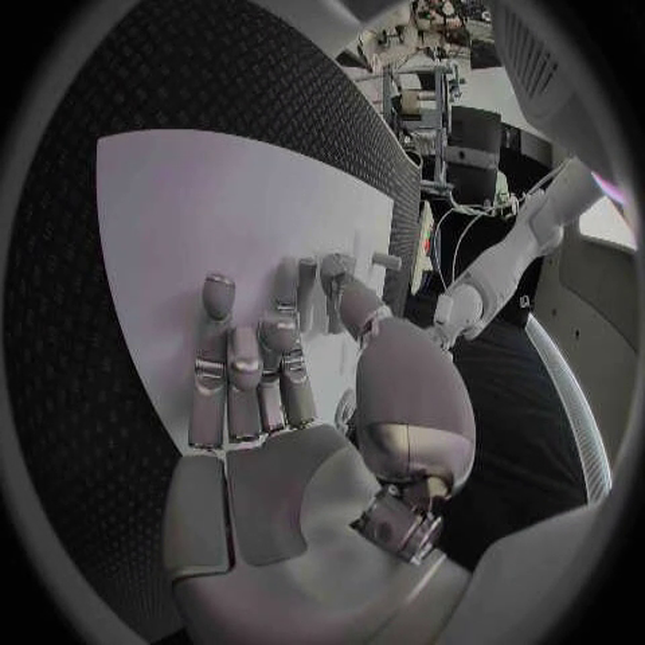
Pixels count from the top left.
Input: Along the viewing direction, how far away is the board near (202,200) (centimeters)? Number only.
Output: 7.6
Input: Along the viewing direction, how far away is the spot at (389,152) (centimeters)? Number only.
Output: 24.7
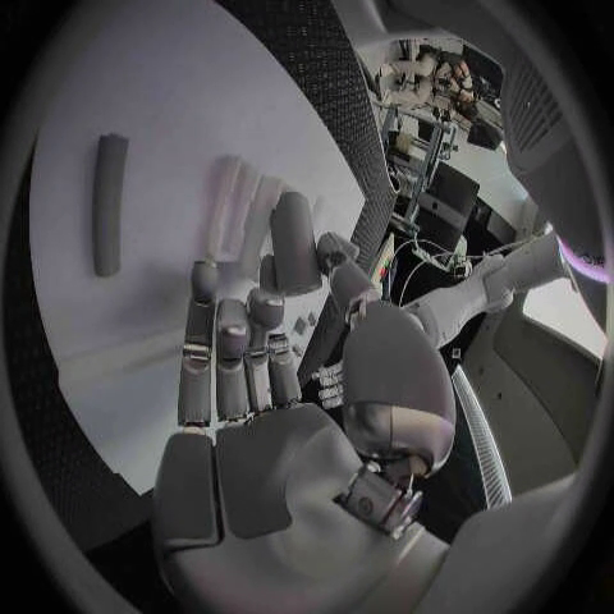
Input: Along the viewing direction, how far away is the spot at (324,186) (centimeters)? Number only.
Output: 17.3
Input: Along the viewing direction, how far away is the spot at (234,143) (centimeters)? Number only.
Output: 8.3
